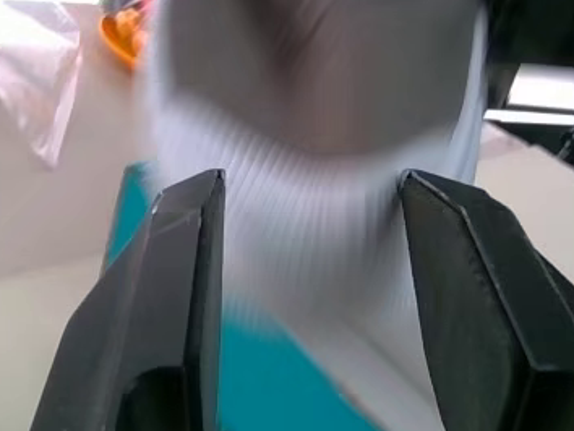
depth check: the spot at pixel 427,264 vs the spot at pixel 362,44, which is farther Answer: The spot at pixel 362,44.
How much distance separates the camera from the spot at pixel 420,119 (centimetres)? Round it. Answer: About 12 centimeters.
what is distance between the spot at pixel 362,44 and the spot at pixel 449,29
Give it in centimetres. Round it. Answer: About 2 centimeters.
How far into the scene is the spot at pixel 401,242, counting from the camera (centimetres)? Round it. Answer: About 11 centimeters.
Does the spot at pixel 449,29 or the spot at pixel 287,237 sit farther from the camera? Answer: The spot at pixel 449,29.
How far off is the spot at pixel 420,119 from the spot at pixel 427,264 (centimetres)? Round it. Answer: About 3 centimeters.
